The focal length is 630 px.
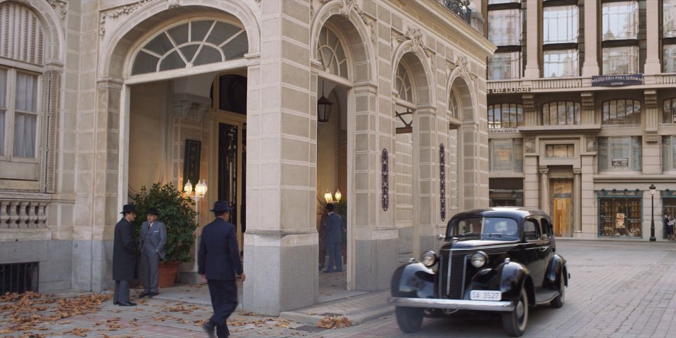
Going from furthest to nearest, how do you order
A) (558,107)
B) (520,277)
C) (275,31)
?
1. (558,107)
2. (275,31)
3. (520,277)

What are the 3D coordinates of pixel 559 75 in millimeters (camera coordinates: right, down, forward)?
(14838, -6251, 42438)

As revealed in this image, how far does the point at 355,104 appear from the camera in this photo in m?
14.2

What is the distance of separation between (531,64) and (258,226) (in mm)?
35529

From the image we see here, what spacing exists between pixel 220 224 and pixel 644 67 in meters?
38.8

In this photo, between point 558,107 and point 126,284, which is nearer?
point 126,284

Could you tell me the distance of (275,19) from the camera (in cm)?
1110

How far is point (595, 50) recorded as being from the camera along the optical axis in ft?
136

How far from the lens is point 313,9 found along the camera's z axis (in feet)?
39.8

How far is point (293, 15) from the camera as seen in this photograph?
11.4m

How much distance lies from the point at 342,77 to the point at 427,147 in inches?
171

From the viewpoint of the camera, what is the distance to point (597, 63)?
41312 millimetres

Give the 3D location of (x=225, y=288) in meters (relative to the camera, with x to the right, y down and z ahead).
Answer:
(-1.48, 1.57, 8.34)

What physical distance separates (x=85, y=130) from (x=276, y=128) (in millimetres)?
5218

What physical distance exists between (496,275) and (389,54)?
7359 millimetres

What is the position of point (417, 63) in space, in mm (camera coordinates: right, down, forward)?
(2139, -2818, 16953)

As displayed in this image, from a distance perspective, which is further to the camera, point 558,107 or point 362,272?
point 558,107

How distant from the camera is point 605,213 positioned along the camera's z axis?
40.6m

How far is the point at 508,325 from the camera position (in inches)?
353

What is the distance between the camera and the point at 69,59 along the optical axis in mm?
13695

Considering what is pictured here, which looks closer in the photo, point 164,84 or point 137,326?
point 137,326

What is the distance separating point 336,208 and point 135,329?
11195 mm

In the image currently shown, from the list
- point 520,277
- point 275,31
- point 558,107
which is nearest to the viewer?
point 520,277
